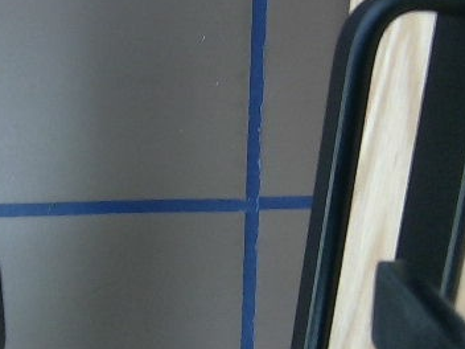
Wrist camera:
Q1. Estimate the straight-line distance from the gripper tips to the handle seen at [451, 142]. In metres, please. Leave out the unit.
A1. 0.091

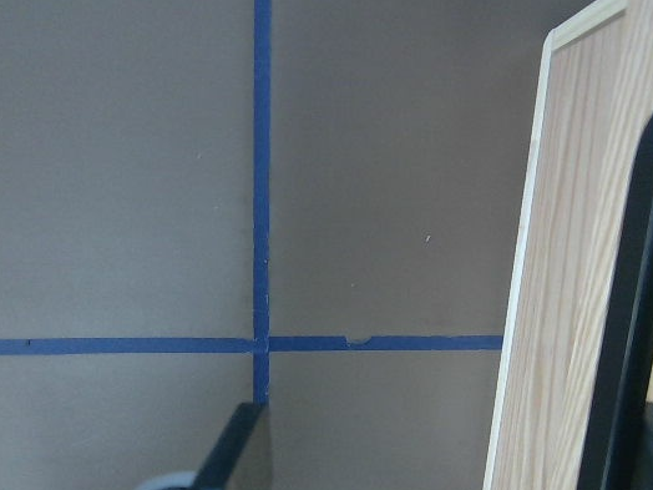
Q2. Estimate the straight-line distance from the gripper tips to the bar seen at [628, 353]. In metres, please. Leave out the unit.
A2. 0.054

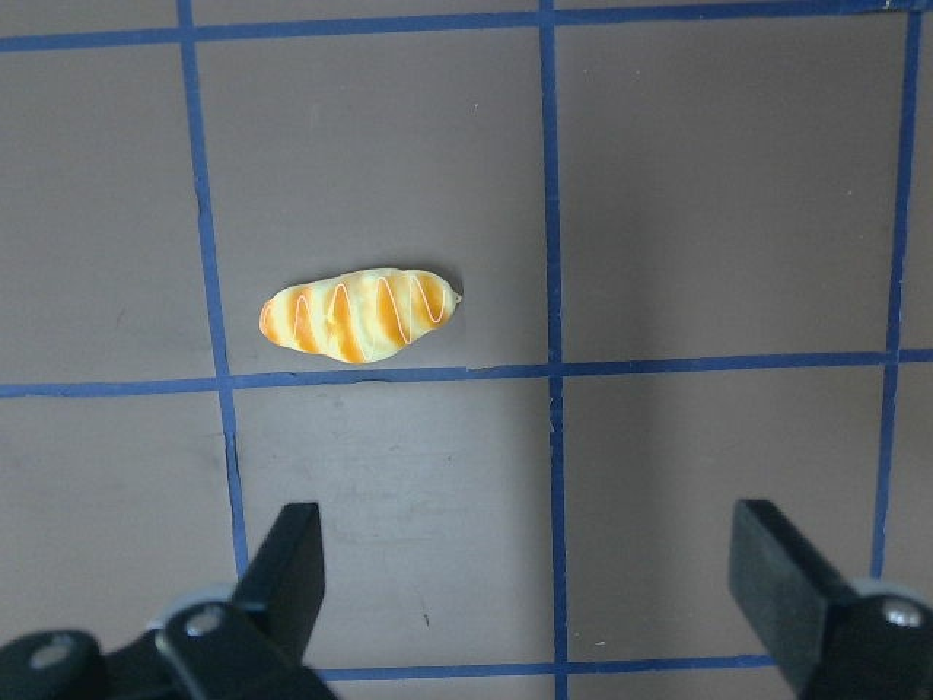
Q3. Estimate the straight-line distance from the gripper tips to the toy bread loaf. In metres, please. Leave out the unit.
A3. 0.308

